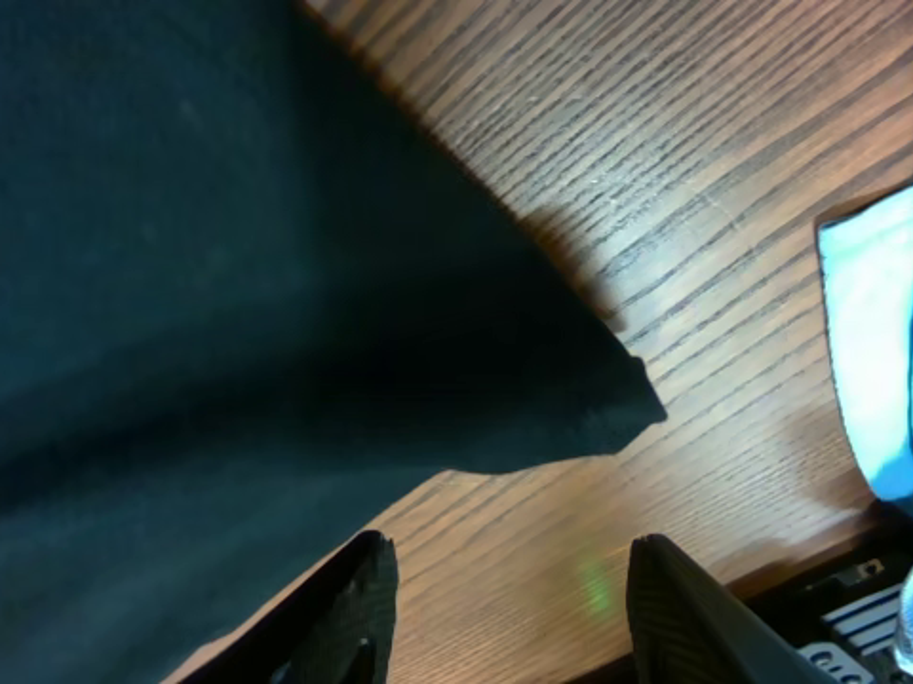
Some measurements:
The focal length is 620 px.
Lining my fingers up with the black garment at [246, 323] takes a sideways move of 6.2 centimeters to the left.
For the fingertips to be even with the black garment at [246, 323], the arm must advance 6.0 centimeters.
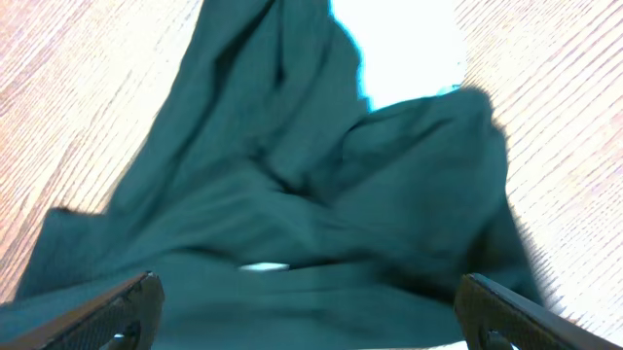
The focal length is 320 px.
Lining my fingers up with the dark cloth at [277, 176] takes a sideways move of 3.1 centimeters to the left.
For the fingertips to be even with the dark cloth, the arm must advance 20.6 centimeters.
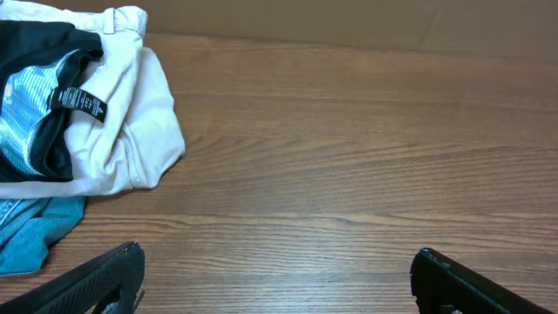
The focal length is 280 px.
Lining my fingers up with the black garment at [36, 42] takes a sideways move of 26.6 centimeters to the left.
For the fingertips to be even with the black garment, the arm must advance 25.9 centimeters.
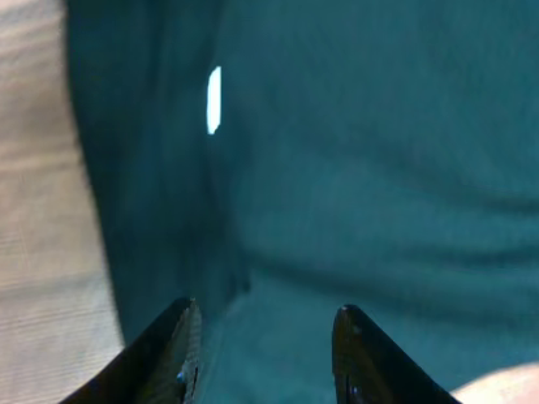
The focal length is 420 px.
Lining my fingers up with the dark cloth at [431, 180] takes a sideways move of 9.0 centimeters to the right.
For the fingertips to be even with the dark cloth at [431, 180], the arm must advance 13.6 centimeters.
